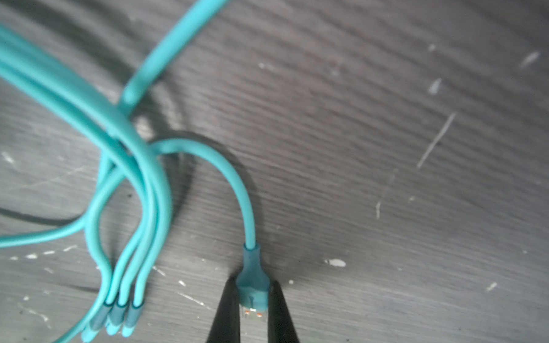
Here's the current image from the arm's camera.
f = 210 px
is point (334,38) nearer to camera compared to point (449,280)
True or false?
true

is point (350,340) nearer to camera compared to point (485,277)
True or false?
false

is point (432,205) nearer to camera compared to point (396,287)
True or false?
true

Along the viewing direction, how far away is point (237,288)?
Roughly 0.086 metres from the viewpoint.

